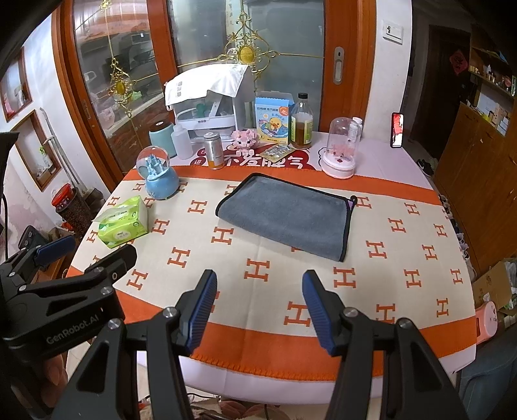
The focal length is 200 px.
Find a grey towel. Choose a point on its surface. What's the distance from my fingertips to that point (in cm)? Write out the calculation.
Where the fingertips would meet: pixel (260, 276), depth ≈ 12.9 cm
Grey towel: pixel (302, 217), depth ≈ 44.6 cm
Forward = object depth - fingertip depth = 44.6 - 12.9 = 31.7 cm
Right of the fingertips ≈ 9.8 cm
Down from the fingertips ≈ -4.6 cm
Straight-line distance = √(forward² + right² + down²) = √(31.7² + 9.8² + (-4.6)²) = 33.5 cm
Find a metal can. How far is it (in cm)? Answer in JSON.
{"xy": [212, 139], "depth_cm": 52.8}
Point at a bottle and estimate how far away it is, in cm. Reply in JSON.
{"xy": [302, 115], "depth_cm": 56.7}
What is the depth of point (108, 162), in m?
1.077
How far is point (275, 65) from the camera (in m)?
0.593
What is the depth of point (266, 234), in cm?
41.5
